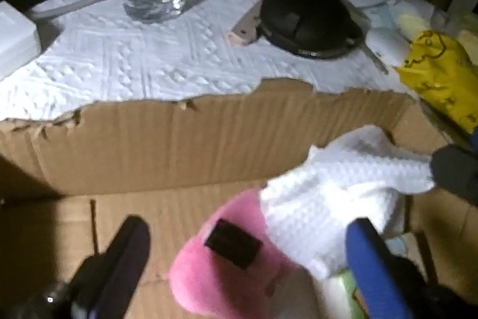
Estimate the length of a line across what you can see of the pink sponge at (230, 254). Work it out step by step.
Physical size ≈ 4.5 cm
Opposite edges: (195, 236), (279, 279)
Apparent size = √((279 - 195)² + (279 - 236)²) = 94 px
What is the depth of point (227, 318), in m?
0.14
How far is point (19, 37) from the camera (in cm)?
22.7
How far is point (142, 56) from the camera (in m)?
0.28
